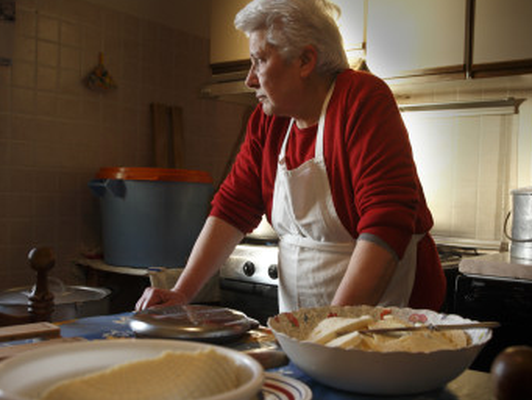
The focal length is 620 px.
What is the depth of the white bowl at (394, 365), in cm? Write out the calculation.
Endpoints: (268, 324), (492, 336)
True size: about 27.0 cm
Apparent size = sqrt((492 - 268)^2 + (336 - 324)^2) = 224 px
Depth = focal length * true size / apparent size = 620 * 27.0 / 224 = 74.7 cm
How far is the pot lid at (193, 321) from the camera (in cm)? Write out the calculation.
Endpoints: (129, 319), (257, 326)
True size: about 21.0 cm
Apparent size = sqrt((257 - 129)^2 + (326 - 319)^2) = 128 px
Depth = focal length * true size / apparent size = 620 * 21.0 / 128 = 101.7 cm
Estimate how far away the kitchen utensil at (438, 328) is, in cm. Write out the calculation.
Endpoints: (361, 331), (499, 324)
True size: about 18.4 cm
Apparent size = sqrt((499 - 361)^2 + (331 - 324)^2) = 138 px
Depth = focal length * true size / apparent size = 620 * 18.4 / 138 = 82.7 cm
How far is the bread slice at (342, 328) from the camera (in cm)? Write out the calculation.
Endpoints: (307, 340), (370, 316)
True size: about 9.0 cm
Apparent size = sqrt((370 - 307)^2 + (340 - 316)^2) = 67 px
Depth = focal length * true size / apparent size = 620 * 9.0 / 67 = 83.3 cm
